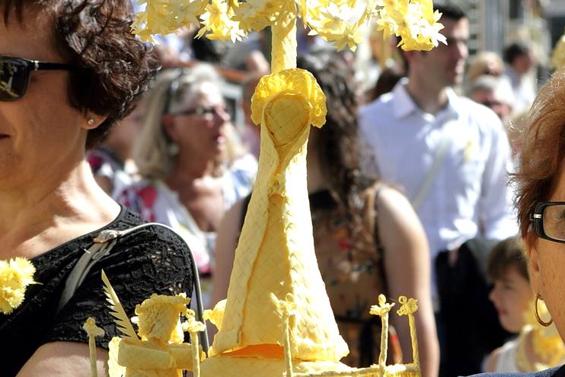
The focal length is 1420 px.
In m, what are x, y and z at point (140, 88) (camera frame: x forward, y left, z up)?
(3.15, 0.31, 0.22)

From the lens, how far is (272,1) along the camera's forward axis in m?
2.08

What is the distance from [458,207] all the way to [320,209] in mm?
1807

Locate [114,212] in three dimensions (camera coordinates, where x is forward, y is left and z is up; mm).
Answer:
(3075, 359, -52)

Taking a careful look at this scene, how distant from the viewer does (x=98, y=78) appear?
2.99m

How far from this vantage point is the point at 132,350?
207 cm

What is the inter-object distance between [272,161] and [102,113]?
1005mm

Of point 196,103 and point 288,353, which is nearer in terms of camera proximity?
point 288,353

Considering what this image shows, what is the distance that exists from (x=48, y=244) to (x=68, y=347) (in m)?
0.35

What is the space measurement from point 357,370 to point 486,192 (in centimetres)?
456

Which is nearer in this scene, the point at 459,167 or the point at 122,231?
the point at 122,231

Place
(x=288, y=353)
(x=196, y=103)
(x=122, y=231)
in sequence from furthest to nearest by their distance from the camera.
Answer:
(x=196, y=103) → (x=122, y=231) → (x=288, y=353)

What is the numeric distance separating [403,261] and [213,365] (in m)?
2.46

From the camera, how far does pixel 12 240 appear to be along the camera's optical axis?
9.80 feet

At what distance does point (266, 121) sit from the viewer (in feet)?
6.91

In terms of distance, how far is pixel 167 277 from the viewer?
2.83 m

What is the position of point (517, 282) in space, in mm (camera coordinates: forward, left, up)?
(5344, -888, -354)

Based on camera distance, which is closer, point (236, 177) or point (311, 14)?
point (311, 14)

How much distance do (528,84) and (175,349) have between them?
12.0 metres

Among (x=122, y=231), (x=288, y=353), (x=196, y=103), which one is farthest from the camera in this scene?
(x=196, y=103)

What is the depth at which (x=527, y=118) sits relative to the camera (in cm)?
265

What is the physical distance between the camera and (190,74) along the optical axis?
237 inches

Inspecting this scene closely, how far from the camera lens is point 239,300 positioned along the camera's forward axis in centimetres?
211
